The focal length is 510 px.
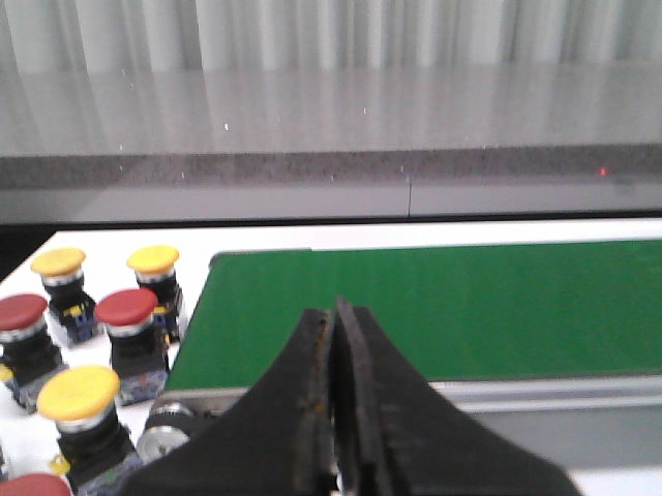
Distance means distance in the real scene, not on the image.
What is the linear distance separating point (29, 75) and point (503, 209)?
100.8 cm

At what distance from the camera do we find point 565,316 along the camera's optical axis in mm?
315

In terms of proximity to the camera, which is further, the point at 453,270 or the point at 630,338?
the point at 453,270

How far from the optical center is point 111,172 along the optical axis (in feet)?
1.882

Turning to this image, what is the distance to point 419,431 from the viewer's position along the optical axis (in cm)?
6.8

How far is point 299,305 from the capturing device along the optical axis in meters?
0.335

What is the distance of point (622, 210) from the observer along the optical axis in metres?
0.595

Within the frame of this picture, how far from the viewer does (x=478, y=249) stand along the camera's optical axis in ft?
1.301

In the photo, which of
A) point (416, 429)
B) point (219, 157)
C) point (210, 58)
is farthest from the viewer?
point (210, 58)

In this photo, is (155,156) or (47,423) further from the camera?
(155,156)

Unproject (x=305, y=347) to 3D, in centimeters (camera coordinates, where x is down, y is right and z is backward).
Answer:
(2.4, -0.5, -9.9)

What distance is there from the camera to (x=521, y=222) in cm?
59.5

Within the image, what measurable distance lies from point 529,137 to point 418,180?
13.3 cm

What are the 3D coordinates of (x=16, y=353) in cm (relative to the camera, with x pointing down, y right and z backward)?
(8.3, -20.2, -32.8)

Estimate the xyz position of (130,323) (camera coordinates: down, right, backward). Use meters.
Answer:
(0.062, -0.126, -0.320)

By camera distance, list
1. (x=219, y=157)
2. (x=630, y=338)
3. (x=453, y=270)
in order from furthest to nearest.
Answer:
(x=219, y=157), (x=453, y=270), (x=630, y=338)

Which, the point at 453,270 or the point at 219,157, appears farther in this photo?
the point at 219,157

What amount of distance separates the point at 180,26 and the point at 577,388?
987mm

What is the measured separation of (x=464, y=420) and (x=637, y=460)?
303 mm

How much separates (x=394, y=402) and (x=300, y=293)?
0.898 ft

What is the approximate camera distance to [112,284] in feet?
1.617

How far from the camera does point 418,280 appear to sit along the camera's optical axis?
0.358 meters

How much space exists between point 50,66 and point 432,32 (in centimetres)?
78.3
